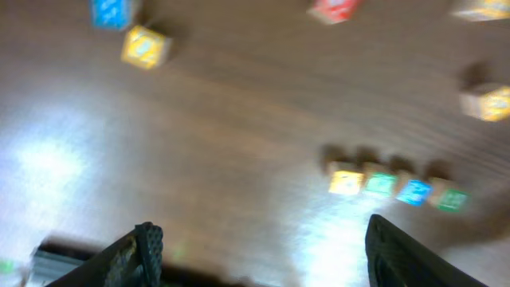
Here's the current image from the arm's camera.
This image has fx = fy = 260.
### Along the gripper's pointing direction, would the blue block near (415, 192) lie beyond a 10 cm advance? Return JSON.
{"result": true}

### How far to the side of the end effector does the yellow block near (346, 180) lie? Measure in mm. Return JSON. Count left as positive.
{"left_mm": -112}

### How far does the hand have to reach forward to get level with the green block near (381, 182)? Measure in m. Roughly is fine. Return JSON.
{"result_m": 0.20}

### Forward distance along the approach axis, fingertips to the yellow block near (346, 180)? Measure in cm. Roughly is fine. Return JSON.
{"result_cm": 20}

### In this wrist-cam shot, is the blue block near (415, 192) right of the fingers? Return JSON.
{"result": true}

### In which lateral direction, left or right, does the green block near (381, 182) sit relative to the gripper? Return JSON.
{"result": "right"}

